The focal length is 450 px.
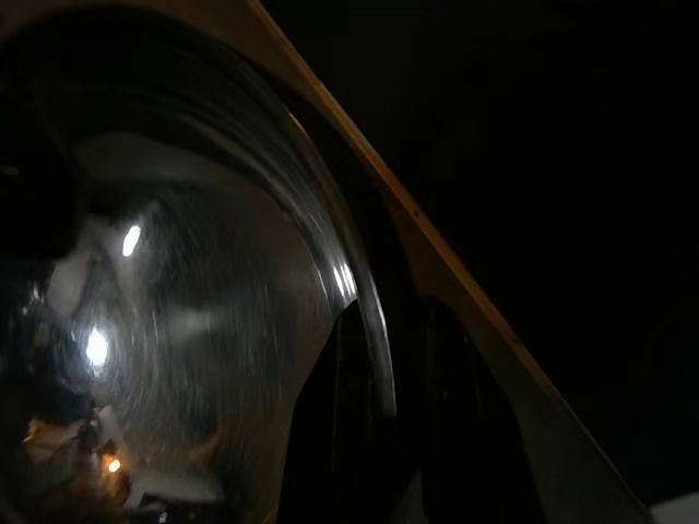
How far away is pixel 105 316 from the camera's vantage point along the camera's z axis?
0.150 meters

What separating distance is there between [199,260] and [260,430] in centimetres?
5.5

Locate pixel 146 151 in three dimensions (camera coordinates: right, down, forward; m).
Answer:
(-0.066, -0.034, 0.140)

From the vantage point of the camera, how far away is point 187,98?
12.1cm

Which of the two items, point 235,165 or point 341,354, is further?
point 235,165

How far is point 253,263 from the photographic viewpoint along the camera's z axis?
0.427ft

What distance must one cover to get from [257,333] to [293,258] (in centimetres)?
2.5

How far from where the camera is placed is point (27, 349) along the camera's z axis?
15.2 centimetres

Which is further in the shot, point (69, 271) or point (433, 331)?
point (69, 271)

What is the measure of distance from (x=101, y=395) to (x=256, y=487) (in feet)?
0.209

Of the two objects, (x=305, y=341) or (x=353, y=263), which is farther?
(x=305, y=341)

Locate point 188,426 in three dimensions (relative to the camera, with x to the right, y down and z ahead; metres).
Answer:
(-0.052, 0.053, 0.138)

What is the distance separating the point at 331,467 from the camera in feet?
0.221

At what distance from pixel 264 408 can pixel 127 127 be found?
97mm

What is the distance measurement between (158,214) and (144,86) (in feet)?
0.128

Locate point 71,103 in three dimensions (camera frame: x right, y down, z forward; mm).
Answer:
(-88, -48, 137)

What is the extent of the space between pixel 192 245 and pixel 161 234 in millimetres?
13

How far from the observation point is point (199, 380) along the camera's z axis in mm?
136

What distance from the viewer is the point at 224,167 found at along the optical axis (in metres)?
0.131

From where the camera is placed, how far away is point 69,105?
0.452 ft

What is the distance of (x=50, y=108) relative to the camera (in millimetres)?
139
